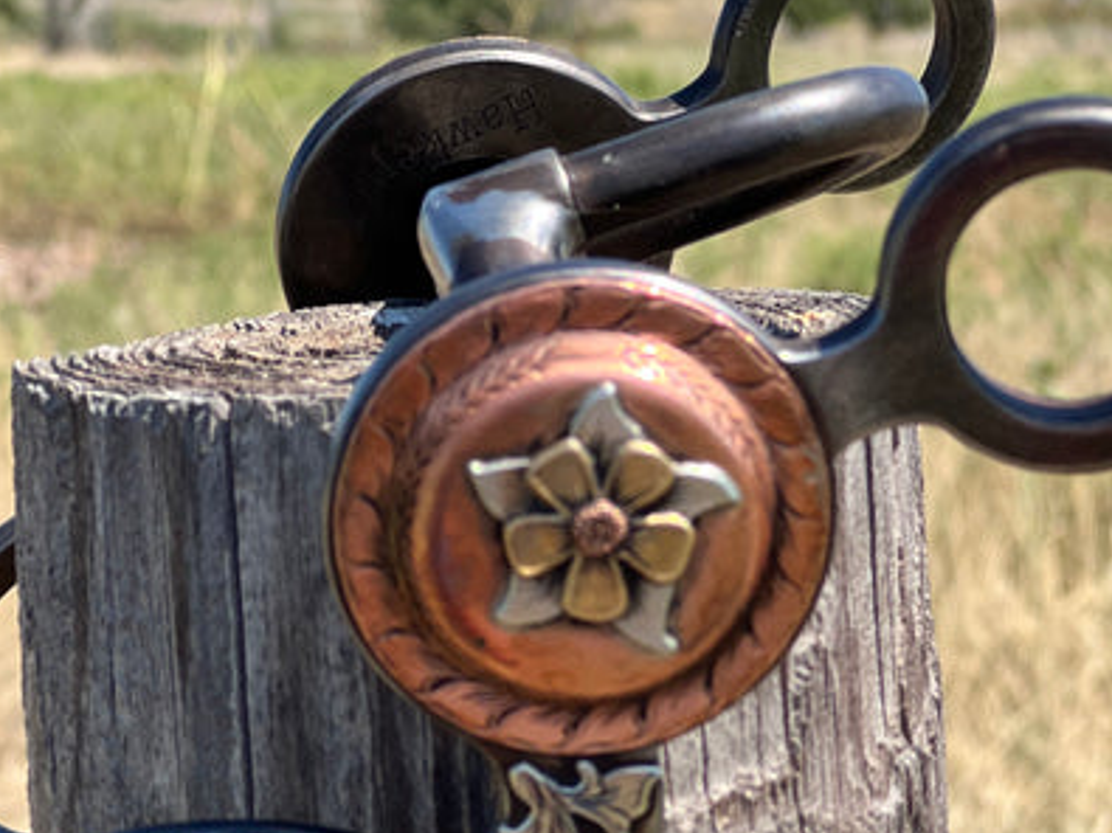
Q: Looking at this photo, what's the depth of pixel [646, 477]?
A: 0.358 m.
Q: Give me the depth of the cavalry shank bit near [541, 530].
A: 0.358 m.
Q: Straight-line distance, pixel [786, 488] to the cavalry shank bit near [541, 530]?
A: 0.028 m.
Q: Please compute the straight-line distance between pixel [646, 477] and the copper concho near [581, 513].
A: 0.008 m.
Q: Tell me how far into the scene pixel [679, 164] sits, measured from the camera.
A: 0.398 m.
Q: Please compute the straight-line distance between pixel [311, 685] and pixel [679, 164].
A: 0.079 m.
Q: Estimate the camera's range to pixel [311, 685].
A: 0.417 m.
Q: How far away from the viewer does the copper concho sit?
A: 0.359 m.
